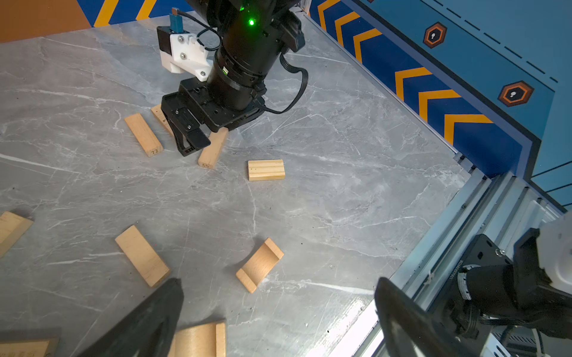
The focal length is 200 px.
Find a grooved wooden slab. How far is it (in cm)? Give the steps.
Position in the image: (263, 169)
Edge pixels: (248, 170), (284, 168)
Size in the image = √((284 - 248)² + (170 - 168)²) = 36 px
Physical size ≈ 5.9 cm
Distance from the camera = focal length · physical size / size in the image = 200 · 5.9 / 36 = 32.8 cm
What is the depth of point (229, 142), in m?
0.359
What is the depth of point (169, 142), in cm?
33.7
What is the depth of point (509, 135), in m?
0.428
